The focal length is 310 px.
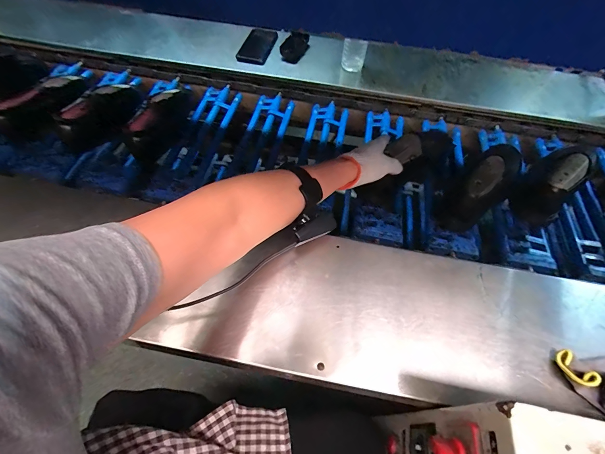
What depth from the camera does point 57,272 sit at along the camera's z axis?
0.181 meters

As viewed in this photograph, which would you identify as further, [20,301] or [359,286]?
[359,286]

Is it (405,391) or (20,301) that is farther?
(405,391)

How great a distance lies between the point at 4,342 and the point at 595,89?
4.024ft

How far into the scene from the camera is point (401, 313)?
469 mm

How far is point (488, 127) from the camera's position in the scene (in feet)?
2.558

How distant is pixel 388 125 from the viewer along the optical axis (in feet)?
2.489

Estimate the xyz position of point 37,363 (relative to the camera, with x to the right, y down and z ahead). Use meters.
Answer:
(-0.142, 0.073, 0.164)

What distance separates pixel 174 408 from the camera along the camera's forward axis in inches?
24.73

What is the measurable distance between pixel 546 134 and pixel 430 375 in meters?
0.714

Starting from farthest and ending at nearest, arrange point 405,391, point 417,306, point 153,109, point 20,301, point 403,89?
point 403,89
point 153,109
point 417,306
point 405,391
point 20,301

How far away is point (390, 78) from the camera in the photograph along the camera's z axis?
0.804 m

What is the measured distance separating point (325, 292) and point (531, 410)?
279 mm

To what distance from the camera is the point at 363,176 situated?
49.2 centimetres

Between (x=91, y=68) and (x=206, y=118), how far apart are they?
1.325 ft

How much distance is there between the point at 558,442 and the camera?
10.09 inches

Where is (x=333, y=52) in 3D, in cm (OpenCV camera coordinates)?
(8.6, -47.8, 83.9)

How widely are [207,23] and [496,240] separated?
37.19 inches

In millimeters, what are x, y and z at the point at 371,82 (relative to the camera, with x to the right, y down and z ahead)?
(179, -374, 792)

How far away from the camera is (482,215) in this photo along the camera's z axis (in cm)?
61.4

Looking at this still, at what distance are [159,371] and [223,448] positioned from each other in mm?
785

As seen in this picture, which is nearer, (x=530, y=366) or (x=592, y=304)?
(x=530, y=366)

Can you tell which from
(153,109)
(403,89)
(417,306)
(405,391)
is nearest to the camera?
(405,391)
